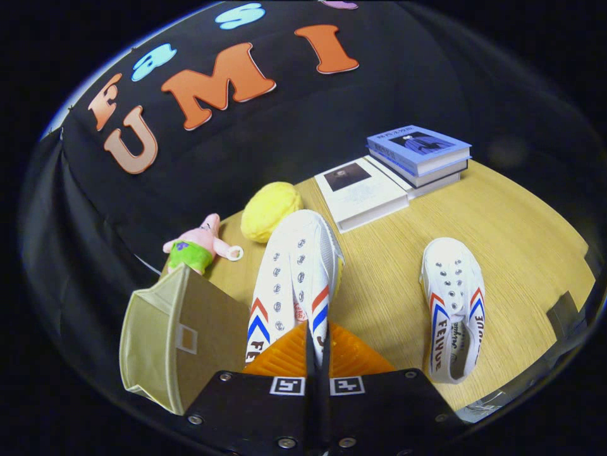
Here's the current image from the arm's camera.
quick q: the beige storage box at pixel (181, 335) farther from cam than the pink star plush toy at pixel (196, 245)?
no
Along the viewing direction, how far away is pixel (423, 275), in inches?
9.0 in
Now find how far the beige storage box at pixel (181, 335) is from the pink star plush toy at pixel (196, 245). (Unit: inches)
13.4 in
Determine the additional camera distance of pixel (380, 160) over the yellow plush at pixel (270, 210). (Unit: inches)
4.1 in
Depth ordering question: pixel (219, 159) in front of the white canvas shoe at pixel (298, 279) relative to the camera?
no
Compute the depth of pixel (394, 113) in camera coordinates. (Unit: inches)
23.7 in
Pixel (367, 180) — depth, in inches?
18.0 in
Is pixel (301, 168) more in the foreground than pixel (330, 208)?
no
